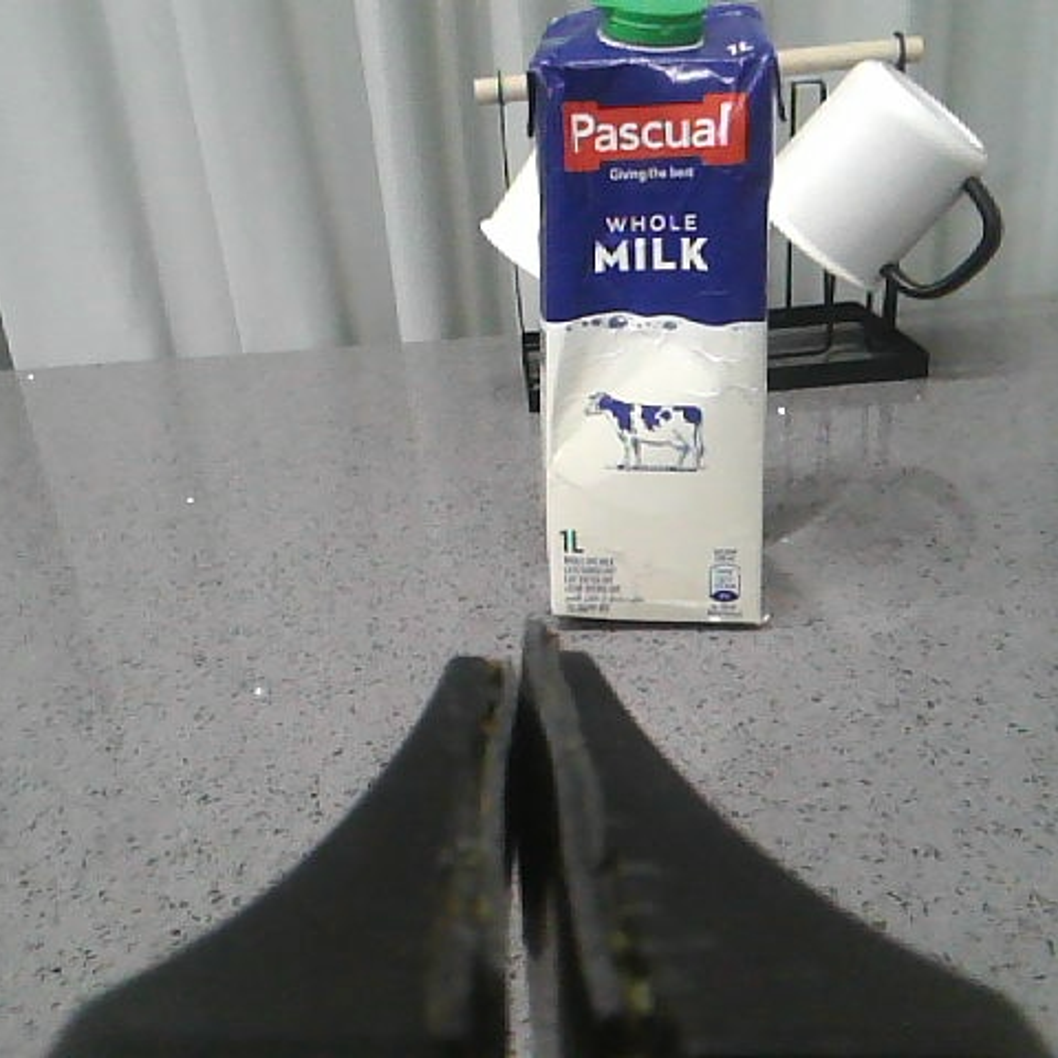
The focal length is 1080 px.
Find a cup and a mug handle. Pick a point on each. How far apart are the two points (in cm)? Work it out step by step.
Cup: at (880, 159), depth: about 53.2 cm
Mug handle: at (975, 188), depth: about 54.0 cm
Difference across the image: about 5.1 cm
Depth difference = 54.0 - 53.2 = 0.8 cm
Distance = sqrt(difference across the image^2 + depth difference^2) = sqrt(5.1^2 + 0.8^2) = 5.2 cm
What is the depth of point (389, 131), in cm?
73.0
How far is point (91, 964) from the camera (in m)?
0.267
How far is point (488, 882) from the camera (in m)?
0.075
